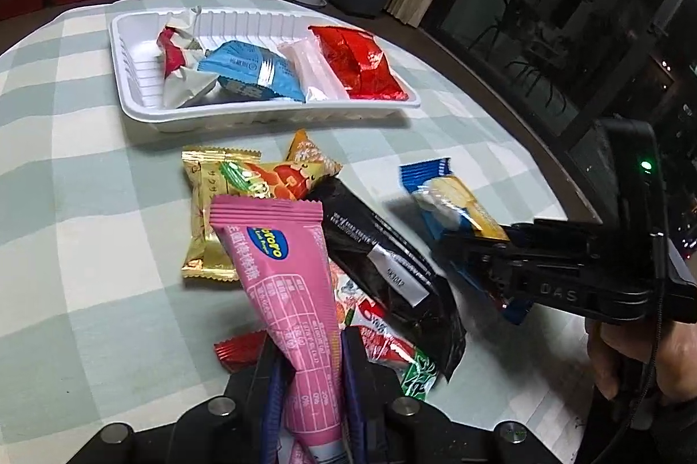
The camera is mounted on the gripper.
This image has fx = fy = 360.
For someone facing the camera, would it be right to tell them the black packet located at (397, 278) is on their right compared to the blue packet located at (248, 70)? no
If you cut the photo in half but wanted to keep the part of the white tray located at (140, 62), which half would you throw away, left or right? right
Which one, the long pink snack packet located at (273, 245) or the black packet located at (397, 278), is not the rightmost of the two? the long pink snack packet
